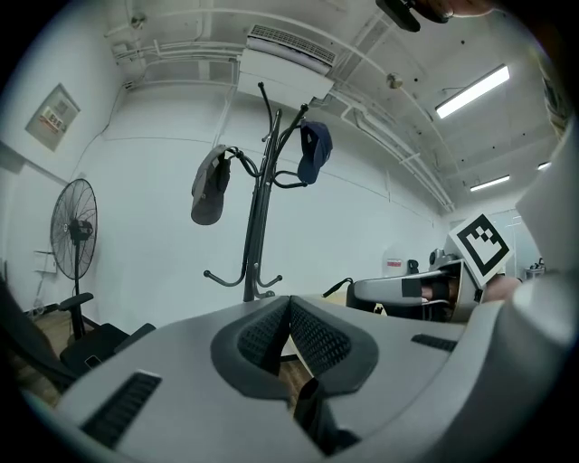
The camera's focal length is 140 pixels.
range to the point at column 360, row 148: 6.5 ft
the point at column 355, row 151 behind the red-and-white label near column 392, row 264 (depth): 0.9 ft
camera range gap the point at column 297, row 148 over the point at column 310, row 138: 3.3 ft
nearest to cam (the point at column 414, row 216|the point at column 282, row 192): The point at column 282, row 192
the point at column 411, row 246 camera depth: 6.9 ft
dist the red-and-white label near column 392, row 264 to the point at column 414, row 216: 5.2 ft
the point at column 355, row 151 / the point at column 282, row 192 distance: 5.0 ft
